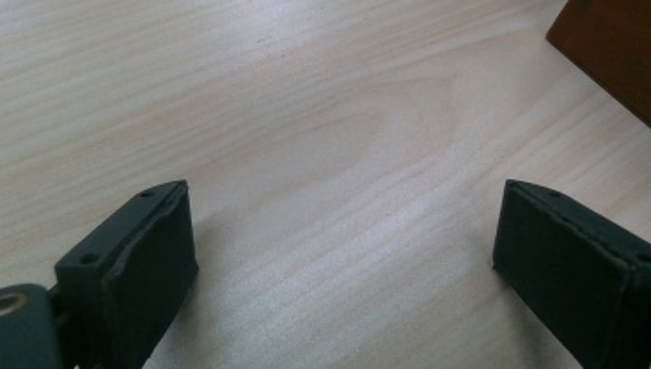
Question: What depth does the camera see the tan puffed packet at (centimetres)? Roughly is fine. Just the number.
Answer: not visible

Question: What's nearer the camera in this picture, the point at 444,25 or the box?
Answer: box

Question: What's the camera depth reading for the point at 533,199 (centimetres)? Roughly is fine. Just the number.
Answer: 8

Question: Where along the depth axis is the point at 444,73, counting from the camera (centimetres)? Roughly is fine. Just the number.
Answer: 14

